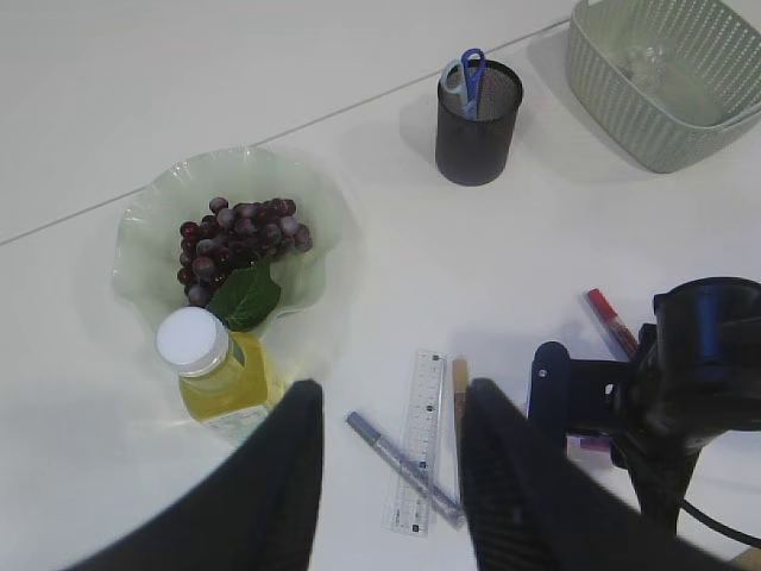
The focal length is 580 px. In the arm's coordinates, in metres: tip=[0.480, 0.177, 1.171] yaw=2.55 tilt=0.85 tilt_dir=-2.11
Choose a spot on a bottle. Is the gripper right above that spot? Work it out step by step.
Bottle: at (215, 375)
Where the gripper would land: (409, 533)
Error right in the picture ≈ -0.122 m
Error up in the picture ≈ 0.082 m
Picture right, in the arm's axes = (cos(yaw), sin(yaw)) = (cos(2.55), sin(2.55)) = (-0.830, 0.558)
Picture up, in the arm's axes = (-sin(yaw), cos(yaw)) = (-0.558, -0.830)
Move = error right × picture right + error up × picture up = -0.122 × (-0.830, 0.558) + 0.082 × (-0.558, -0.830) = (0.056, -0.136) m
Goal = tip + move = (0.480, 0.177) + (0.056, -0.136) = (0.536, 0.041) m
Length of the move = √(0.056² + (-0.136)²) = 0.147 m
Lined up (within 0.02 m)? 0.147 ≥ 0.02, so no
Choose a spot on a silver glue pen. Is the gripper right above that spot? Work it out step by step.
Silver glue pen: at (403, 468)
Where the gripper would land: (409, 533)
Error right in the picture ≈ -0.005 m
Error up in the picture ≈ 0.051 m
Picture right, in the arm's axes = (cos(yaw), sin(yaw)) = (cos(2.55), sin(2.55)) = (-0.830, 0.558)
Picture up, in the arm's axes = (-sin(yaw), cos(yaw)) = (-0.558, -0.830)
Move = error right × picture right + error up × picture up = -0.005 × (-0.830, 0.558) + 0.051 × (-0.558, -0.830) = (-0.024, -0.045) m
Goal = tip + move = (0.480, 0.177) + (-0.024, -0.045) = (0.456, 0.132) m
Length of the move = √((-0.024)² + (-0.045)²) = 0.051 m
Lined up (within 0.02 m)? 0.051 ≥ 0.02, so no
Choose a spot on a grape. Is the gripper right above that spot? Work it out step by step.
Grape: at (239, 238)
Where the gripper would land: (409, 533)
Error right in the picture ≈ -0.154 m
Error up in the picture ≈ 0.242 m
Picture right, in the arm's axes = (cos(yaw), sin(yaw)) = (cos(2.55), sin(2.55)) = (-0.830, 0.558)
Picture up, in the arm's axes = (-sin(yaw), cos(yaw)) = (-0.558, -0.830)
Move = error right × picture right + error up × picture up = -0.154 × (-0.830, 0.558) + 0.242 × (-0.558, -0.830) = (-0.007, -0.287) m
Goal = tip + move = (0.480, 0.177) + (-0.007, -0.287) = (0.473, -0.110) m
Length of the move = √((-0.007)² + (-0.287)²) = 0.287 m
Lined up (within 0.02 m)? 0.287 ≥ 0.02, so no
